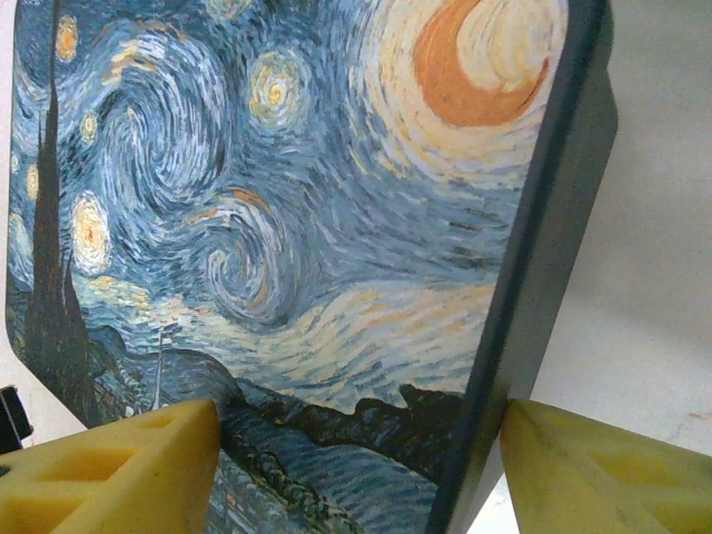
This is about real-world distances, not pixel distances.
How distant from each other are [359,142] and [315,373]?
41mm

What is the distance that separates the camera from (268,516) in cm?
8.9

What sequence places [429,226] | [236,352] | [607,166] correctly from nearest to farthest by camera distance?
[429,226] < [236,352] < [607,166]

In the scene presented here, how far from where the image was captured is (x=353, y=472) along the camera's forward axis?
0.078m

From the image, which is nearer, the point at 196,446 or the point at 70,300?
the point at 196,446

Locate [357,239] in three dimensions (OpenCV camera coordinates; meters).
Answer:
(0.001, -0.005, 0.074)

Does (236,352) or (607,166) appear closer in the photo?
(236,352)

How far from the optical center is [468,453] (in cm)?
6.8

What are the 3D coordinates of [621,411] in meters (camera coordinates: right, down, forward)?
(0.072, 0.039, 0.117)

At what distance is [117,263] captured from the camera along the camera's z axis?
11.4 cm

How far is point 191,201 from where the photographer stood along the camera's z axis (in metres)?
0.095

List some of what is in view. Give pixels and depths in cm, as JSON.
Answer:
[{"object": "tin", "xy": [277, 223], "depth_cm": 8.2}]

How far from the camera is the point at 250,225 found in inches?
3.38

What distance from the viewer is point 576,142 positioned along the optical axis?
65mm

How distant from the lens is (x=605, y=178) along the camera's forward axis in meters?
0.116

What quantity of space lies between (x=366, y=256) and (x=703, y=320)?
0.300ft

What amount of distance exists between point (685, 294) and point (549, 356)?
3.7 cm
